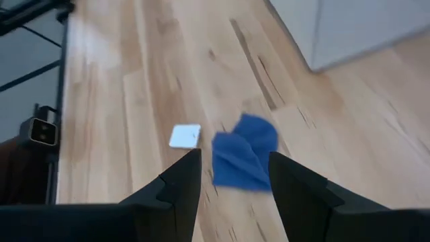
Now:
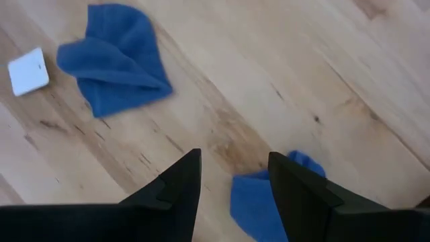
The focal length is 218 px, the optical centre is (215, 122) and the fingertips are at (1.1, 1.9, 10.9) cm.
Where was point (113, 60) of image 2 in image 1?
[244, 152]
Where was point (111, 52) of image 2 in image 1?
[245, 146]
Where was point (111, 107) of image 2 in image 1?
[226, 181]
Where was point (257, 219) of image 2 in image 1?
out of view
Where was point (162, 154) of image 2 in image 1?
[248, 235]
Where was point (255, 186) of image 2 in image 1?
out of view
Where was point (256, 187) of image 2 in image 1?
out of view
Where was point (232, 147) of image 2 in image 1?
out of view
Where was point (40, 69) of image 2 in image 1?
[194, 138]
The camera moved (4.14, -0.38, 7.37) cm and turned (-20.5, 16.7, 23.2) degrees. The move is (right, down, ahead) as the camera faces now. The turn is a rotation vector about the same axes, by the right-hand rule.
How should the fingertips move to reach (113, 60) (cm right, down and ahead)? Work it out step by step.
Same point in image 1: (244, 152)
Lens distortion: small
With the camera's turn undone = (244, 152) rotated by (20.5, -16.7, -23.2) degrees = (175, 73)
Disparity in x = 175 - 113 = 62 px
Pixels from centre = 175 - 215 = -40 px
Depth = (focal length * move right - pixels from centre * move ahead) / disparity = (218 * 4.14 - (-40) * 7.37) / 62 = (902.52 - (-294.8)) / 62 = 1197.32 / 62 = 19.3 cm
Right of the camera = (x - centre x) * depth / focal length = (113 - 215) * 19.3 / 218 = -9.0 cm
Down from the camera = (y - centre y) * depth / focal length = (60 - 122) * 19.3 / 218 = -5.5 cm
Offset = (right, down, depth) - fingertips = (-9.0, -5.5, 19.3) - (1.1, 1.9, 10.9) = (-10.1, -7.4, 8.4) cm
Between the fingers? no
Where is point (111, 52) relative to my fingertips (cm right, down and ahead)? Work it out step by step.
Same point in image 1: (245, 146)
Lens distortion: small
With the camera's turn undone = (245, 146) rotated by (20.5, -16.7, -23.2) degrees = (173, 67)
Disparity in x = 173 - 111 = 62 px
Pixels from centre = 173 - 215 = -42 px
Depth = (focal length * move right - pixels from centre * move ahead) / disparity = (218 * 4.14 - (-42) * 7.37) / 62 = (902.52 - (-309.54)) / 62 = 1212.06 / 62 = 19.5 cm
Right of the camera: about -9.4 cm
Down from the camera: about -6.4 cm
Offset = (right, down, depth) - fingertips = (-9.4, -6.4, 19.5) - (1.1, 1.9, 10.9) = (-10.5, -8.3, 8.6) cm
Between the fingers? no
